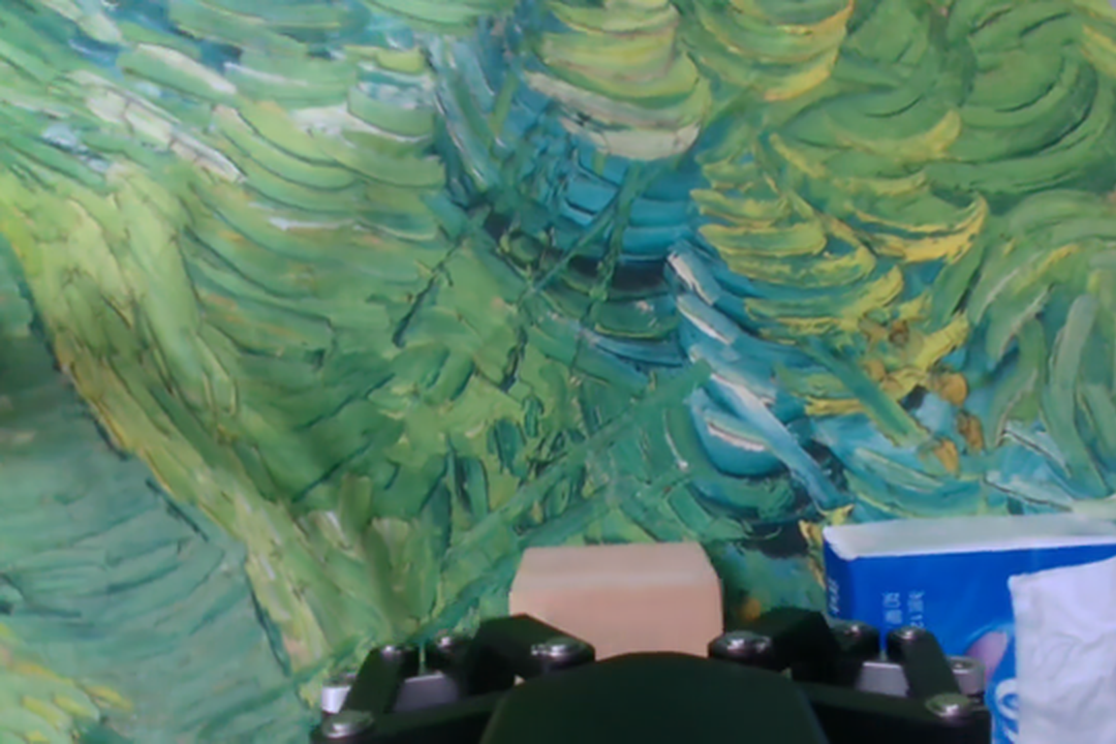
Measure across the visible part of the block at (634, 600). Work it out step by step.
True size ~ 6.1 cm
Edge pixels: (509, 604), (719, 598)
Size in pixels = sqrt((719 - 509)**2 + (604 - 598)**2) = 210 px
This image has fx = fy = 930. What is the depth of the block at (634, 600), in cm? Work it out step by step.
Distance = focal length * true size / size in pixels = 930 * 6.1 / 210 = 27.0 cm
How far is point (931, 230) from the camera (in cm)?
33.2
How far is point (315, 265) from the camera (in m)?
0.314
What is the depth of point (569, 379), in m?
0.321
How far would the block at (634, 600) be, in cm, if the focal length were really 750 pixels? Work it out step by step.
Distance = focal length * true size / size in pixels = 750 * 6.1 / 210 = 21.8 cm
